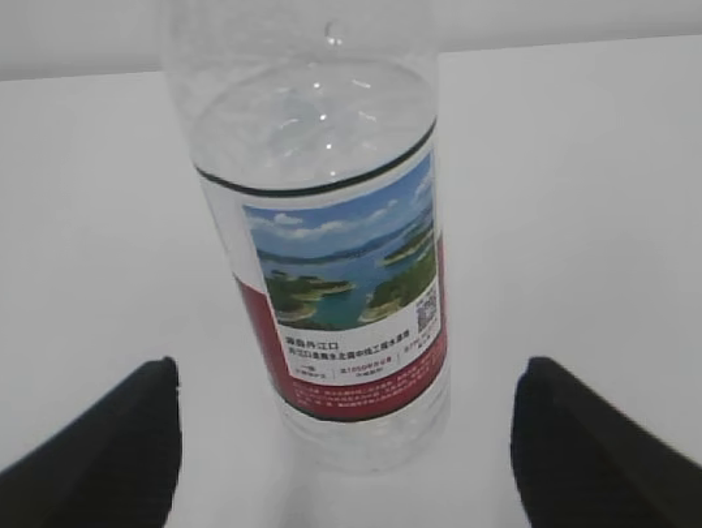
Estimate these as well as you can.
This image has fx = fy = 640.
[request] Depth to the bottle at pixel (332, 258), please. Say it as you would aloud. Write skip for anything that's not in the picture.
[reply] Fifteen centimetres
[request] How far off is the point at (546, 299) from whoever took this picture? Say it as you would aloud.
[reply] Twenty-eight centimetres
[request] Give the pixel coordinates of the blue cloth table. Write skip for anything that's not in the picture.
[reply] skip
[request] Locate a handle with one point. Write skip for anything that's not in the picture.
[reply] skip
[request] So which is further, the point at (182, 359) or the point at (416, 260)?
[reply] The point at (182, 359)
